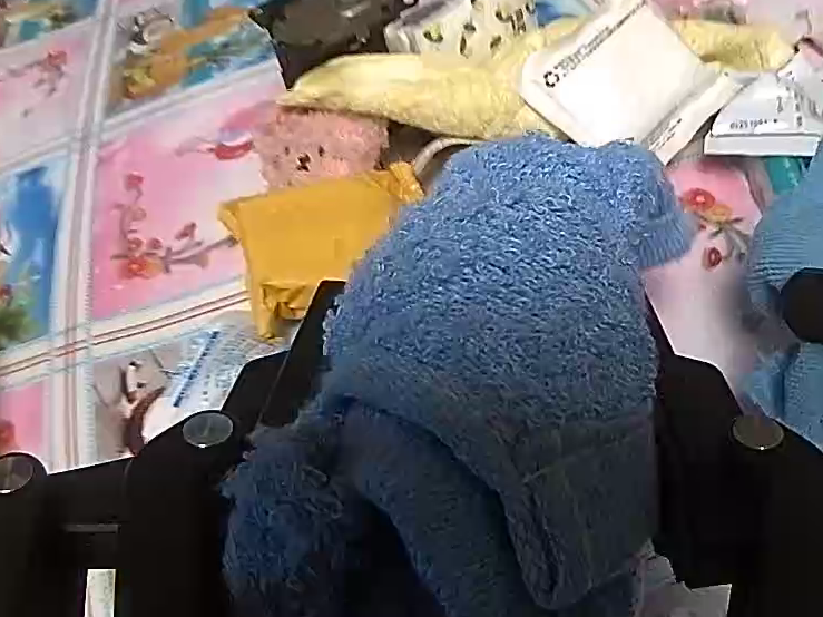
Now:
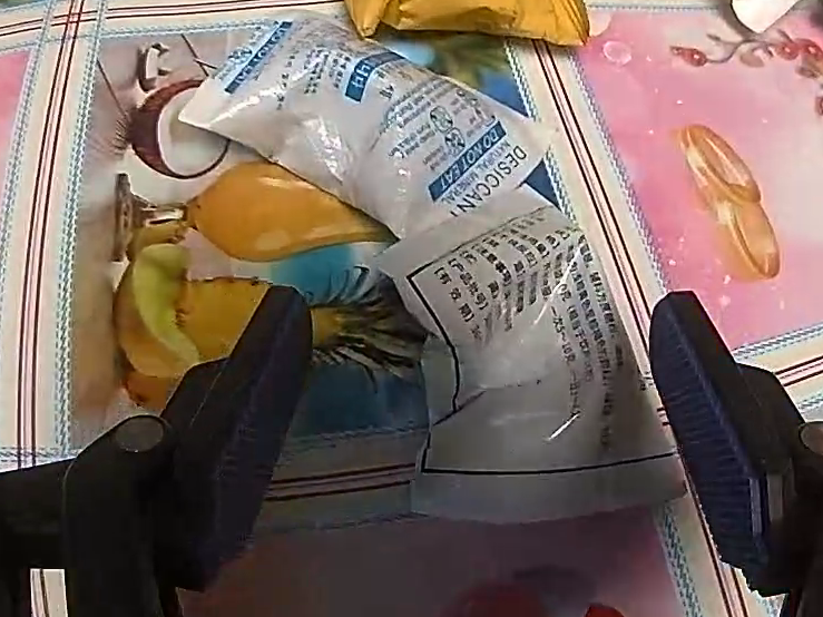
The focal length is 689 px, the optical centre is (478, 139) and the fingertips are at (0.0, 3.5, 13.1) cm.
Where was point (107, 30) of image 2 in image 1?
[95, 356]
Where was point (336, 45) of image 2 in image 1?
[248, 349]
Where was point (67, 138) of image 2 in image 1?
[82, 454]
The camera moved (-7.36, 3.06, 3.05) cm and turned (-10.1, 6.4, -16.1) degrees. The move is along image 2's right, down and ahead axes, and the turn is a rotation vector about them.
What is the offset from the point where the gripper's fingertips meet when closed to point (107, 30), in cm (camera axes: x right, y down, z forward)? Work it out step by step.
Match in image 1: (95, 356)
Lens distortion: too large to triangulate
Depth by eye ≈ 18.8 cm
Right of the camera ≈ -11.4 cm
Down from the camera ≈ -3.3 cm
From the fingertips = (right, down, depth) - fingertips = (-11.4, -3.3, 18.8) - (0.0, 3.5, 13.1) = (-11.4, -6.8, 5.7) cm
Would closing now pinch that exact spot? no
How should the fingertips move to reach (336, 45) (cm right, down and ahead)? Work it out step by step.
Match in image 1: (248, 349)
Lens distortion: too large to triangulate
Depth by eye ≈ 16.7 cm
Right of the camera = (x - centre x) · depth / focal length = (336 - 478) · 16.7 / 689 = -3.4 cm
Down from the camera = (y - centre y) · depth / focal length = (45 - 139) · 16.7 / 689 = -2.3 cm
From the fingertips = (right, down, depth) - fingertips = (-3.4, -2.3, 16.7) - (0.0, 3.5, 13.1) = (-3.4, -5.8, 3.6) cm
Would closing now pinch that exact spot? no
